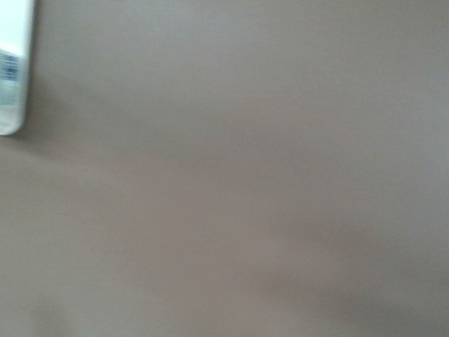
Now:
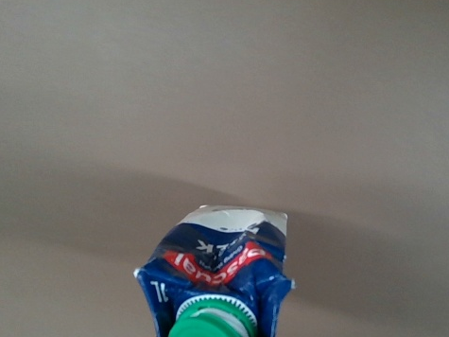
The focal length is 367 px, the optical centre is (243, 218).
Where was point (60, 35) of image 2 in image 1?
out of view
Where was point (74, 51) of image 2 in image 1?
out of view
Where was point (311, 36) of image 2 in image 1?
out of view
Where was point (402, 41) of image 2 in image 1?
out of view
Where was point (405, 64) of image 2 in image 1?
out of view
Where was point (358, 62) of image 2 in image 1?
out of view
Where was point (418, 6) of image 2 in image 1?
out of view
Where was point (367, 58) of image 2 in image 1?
out of view
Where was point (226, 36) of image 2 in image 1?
out of view
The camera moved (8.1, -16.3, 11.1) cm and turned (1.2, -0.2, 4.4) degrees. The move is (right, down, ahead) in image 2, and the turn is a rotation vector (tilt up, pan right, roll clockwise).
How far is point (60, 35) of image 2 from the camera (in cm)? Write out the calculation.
Match in image 1: out of view, so can't triangulate
Depth by eye: about 33.4 cm
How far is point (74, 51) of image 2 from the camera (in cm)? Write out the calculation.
Match in image 1: out of view, so can't triangulate
Depth by eye: about 33.7 cm
